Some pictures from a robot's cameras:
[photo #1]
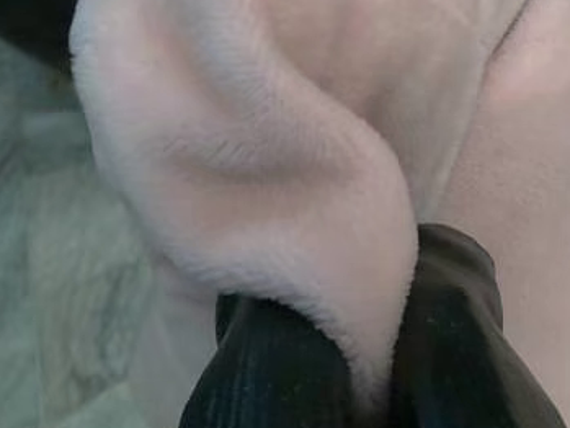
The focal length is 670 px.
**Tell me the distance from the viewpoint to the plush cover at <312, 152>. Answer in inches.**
~2.6 inches

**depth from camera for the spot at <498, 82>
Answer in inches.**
~4.0 inches

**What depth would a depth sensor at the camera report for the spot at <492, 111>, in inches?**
~4.0 inches

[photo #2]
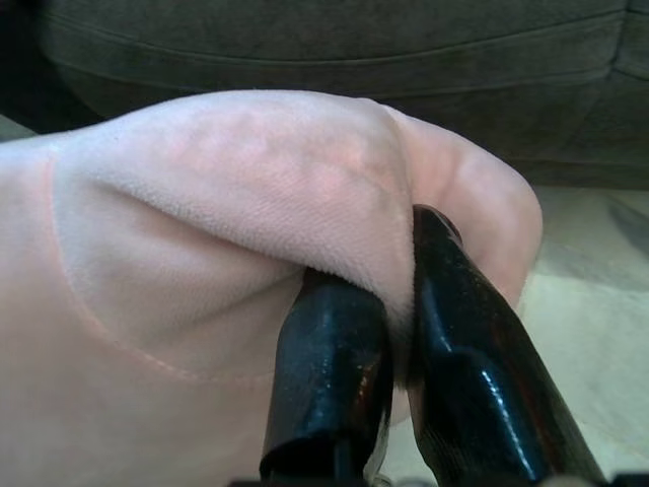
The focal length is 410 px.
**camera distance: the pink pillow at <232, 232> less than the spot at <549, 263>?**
yes

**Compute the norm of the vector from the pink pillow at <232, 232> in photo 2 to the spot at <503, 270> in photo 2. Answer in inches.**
~2.8 inches

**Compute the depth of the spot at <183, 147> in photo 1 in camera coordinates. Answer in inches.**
~2.8 inches

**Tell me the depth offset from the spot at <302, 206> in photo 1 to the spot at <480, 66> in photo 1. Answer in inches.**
~1.1 inches

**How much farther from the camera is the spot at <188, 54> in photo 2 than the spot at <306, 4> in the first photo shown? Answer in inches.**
12.4 inches

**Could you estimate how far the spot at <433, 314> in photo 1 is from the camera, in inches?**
~2.5 inches

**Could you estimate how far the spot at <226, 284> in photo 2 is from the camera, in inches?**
~3.0 inches

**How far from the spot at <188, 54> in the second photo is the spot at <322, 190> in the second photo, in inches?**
~15.2 inches

